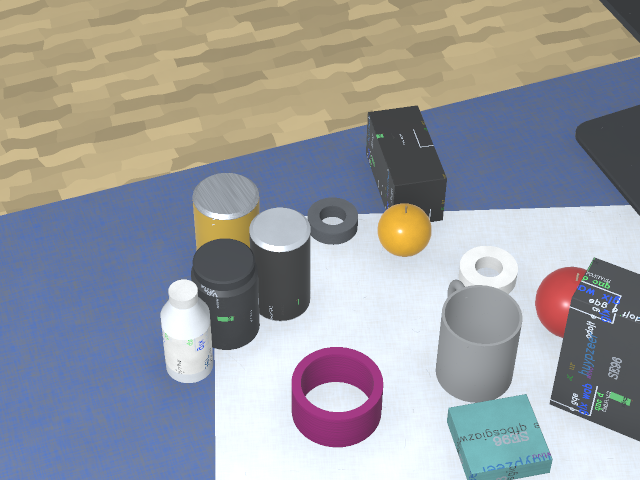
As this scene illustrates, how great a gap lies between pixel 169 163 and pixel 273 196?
118.3 centimetres

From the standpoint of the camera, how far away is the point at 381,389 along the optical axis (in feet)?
4.820

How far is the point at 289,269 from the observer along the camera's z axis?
5.017ft

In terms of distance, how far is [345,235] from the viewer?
5.482ft

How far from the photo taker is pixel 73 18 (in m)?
3.208

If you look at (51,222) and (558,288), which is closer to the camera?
(558,288)

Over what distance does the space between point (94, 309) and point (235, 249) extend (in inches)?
7.84

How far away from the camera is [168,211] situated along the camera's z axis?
1.712 m

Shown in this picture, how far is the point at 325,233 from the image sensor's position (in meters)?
1.664

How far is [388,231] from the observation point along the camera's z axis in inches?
64.16

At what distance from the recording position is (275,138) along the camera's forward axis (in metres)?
2.938

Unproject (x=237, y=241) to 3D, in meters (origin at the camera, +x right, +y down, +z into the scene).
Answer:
(-0.088, 0.002, 1.523)

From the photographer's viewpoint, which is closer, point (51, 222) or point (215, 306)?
point (215, 306)

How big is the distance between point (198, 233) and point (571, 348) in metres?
0.437

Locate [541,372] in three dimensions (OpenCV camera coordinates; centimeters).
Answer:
(24.1, 14.4, 154.8)

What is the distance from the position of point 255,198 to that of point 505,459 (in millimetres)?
397

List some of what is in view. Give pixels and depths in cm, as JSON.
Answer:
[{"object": "bottle", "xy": [186, 333], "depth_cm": 147.3}]

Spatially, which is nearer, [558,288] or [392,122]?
[558,288]
